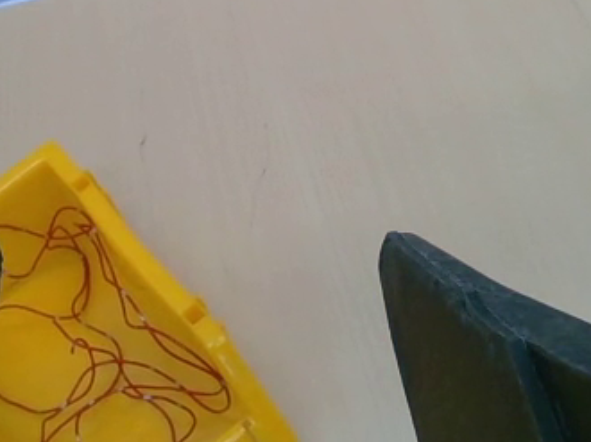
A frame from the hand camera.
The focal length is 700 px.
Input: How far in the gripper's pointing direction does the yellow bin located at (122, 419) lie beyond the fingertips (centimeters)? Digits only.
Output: 3.8
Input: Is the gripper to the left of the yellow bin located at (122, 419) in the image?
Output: No
